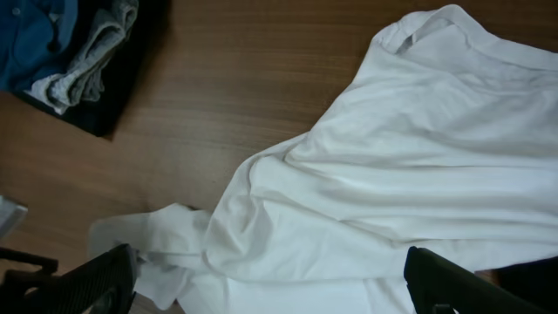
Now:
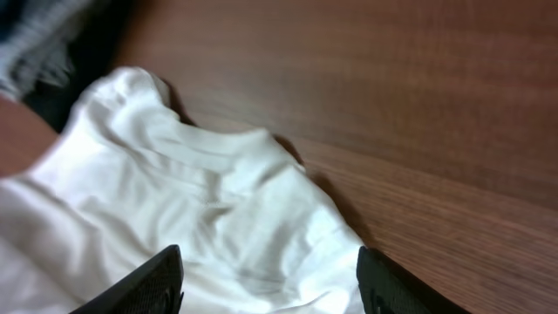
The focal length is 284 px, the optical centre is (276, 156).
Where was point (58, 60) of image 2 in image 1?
[95, 82]
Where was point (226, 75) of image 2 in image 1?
[219, 85]
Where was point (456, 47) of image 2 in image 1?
[347, 61]
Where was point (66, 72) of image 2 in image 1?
[99, 91]
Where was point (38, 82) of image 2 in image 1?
[81, 98]
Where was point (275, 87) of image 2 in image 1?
[252, 90]
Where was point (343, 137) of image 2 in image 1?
[295, 114]
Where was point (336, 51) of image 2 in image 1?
[287, 67]
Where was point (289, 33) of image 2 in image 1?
[258, 58]
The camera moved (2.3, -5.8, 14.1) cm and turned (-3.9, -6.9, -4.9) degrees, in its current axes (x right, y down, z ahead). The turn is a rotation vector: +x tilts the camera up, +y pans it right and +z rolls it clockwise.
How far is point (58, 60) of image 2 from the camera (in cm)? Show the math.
In image 1: (95, 82)
Lens distortion: small
Corrected for the turn = (95, 82) rotated by (3.9, 6.9, 4.9) degrees = (144, 53)
Parallax in x = 144 - 58 = 86 px
Pixels from centre = 144 - 276 = -132 px
Depth = (focal length × move right - pixels from centre × move ahead) / parallax = (284 × 2.3 - (-132) × 14.1) / 86 = (653.2 - (-1861.2)) / 86 = 2514.4 / 86 = 29.2 cm
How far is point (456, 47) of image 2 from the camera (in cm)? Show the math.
In image 1: (347, 61)
Lens distortion: small
Corrected for the turn = (347, 61) rotated by (3.9, 6.9, 4.9) degrees = (396, 43)
Parallax in x = 396 - 456 = -60 px
Pixels from centre = 396 - 276 = 120 px
Depth = (focal length × move right - pixels from centre × move ahead) / parallax = (284 × 2.3 - 120 × 14.1) / (-60) = (653.2 - 1692) / (-60) = -1038.8 / (-60) = 17.3 cm
